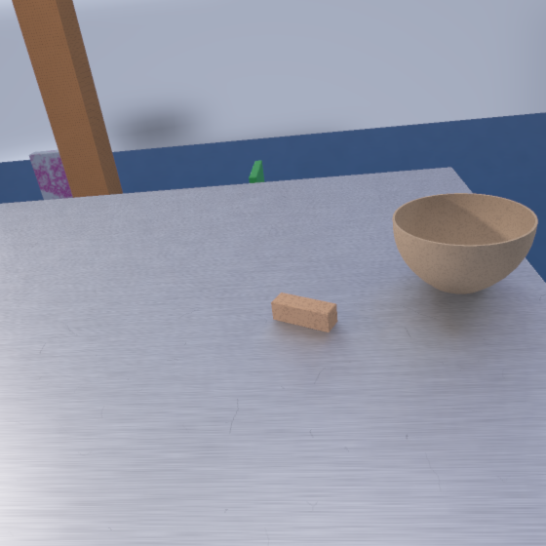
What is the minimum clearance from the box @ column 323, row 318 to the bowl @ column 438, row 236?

74mm

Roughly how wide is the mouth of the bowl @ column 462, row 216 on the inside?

112mm

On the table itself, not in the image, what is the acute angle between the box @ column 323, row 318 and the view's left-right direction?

31 deg

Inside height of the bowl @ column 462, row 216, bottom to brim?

60mm

